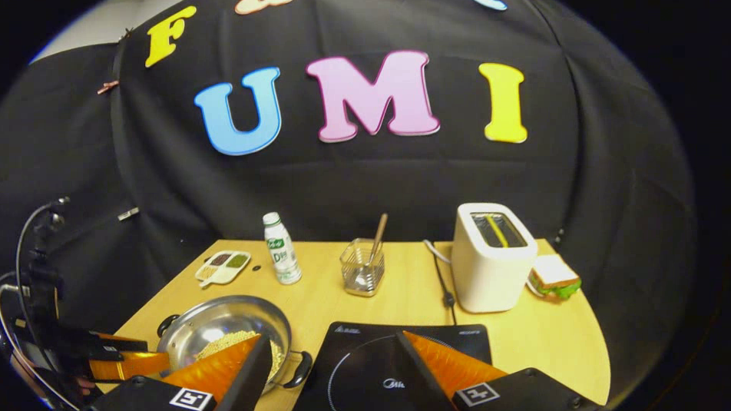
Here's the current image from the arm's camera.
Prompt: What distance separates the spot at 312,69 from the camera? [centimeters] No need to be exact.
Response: 67

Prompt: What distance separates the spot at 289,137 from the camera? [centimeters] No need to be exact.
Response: 78

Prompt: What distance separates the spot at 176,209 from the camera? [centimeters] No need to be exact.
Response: 79

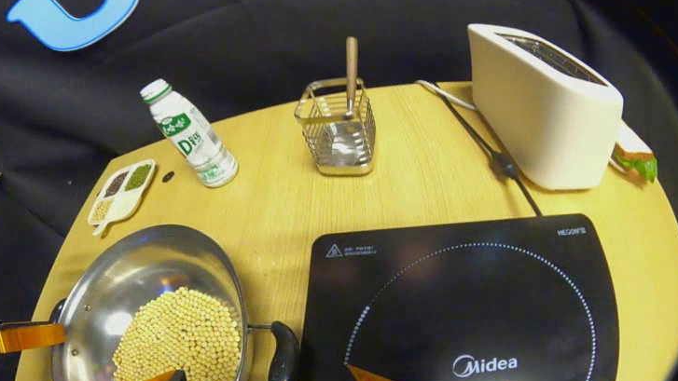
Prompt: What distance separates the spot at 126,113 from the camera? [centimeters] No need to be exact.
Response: 61

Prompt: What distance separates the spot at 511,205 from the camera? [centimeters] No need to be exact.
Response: 30

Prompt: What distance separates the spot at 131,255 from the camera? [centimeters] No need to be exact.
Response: 28

